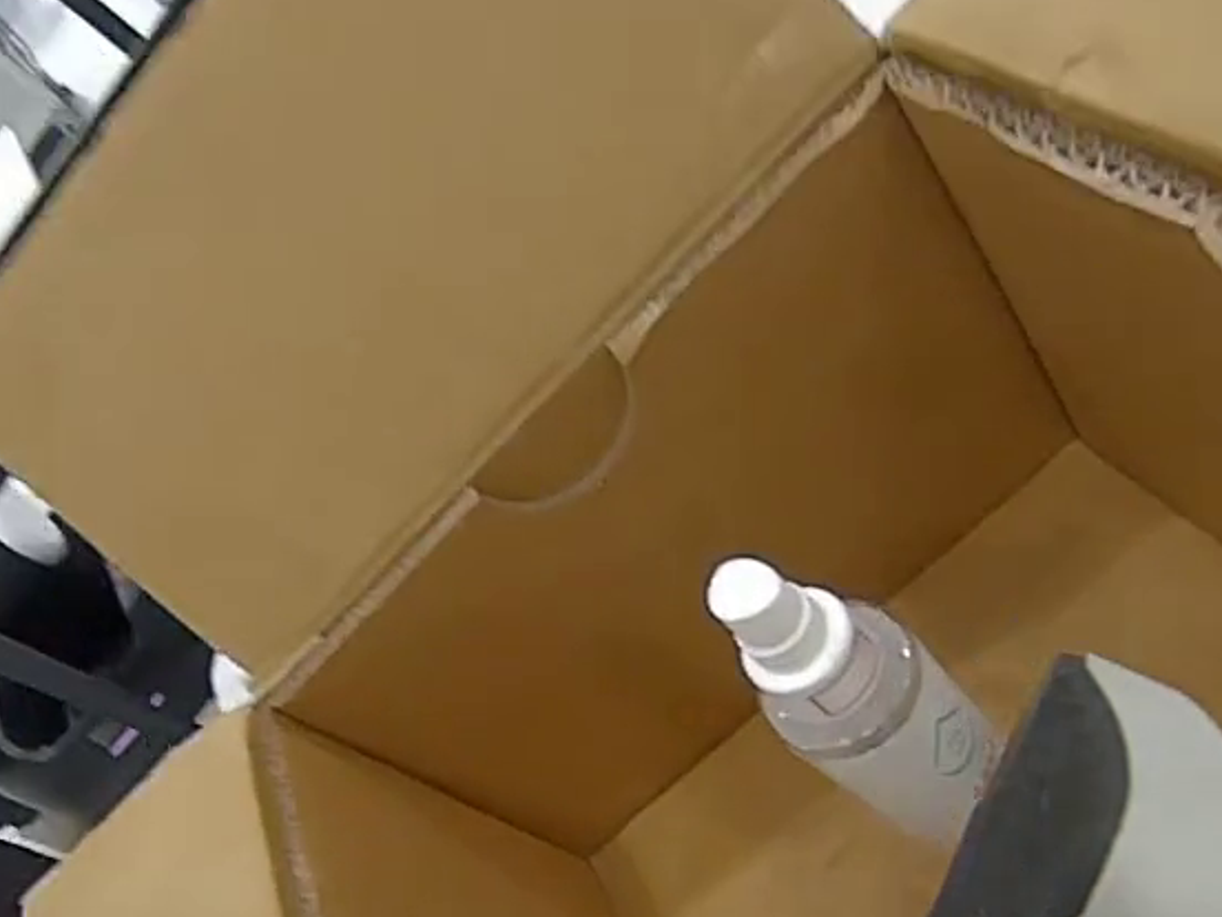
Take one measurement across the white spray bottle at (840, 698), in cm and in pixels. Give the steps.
Real size ≈ 3.8 cm
Edges: (799, 754), (897, 623)
Apparent size = √((897 - 799)² + (754 - 623)²) = 164 px
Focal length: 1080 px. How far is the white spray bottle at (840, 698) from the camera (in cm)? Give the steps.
Distance from the camera = focal length · real size / apparent size = 1080 · 3.8 / 164 = 25.0 cm
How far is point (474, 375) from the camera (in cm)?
28.1
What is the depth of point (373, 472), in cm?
29.0
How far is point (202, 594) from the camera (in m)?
0.301
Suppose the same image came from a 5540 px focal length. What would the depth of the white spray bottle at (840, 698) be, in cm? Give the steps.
Distance from the camera = focal length · real size / apparent size = 5540 · 3.8 / 164 = 128.4 cm
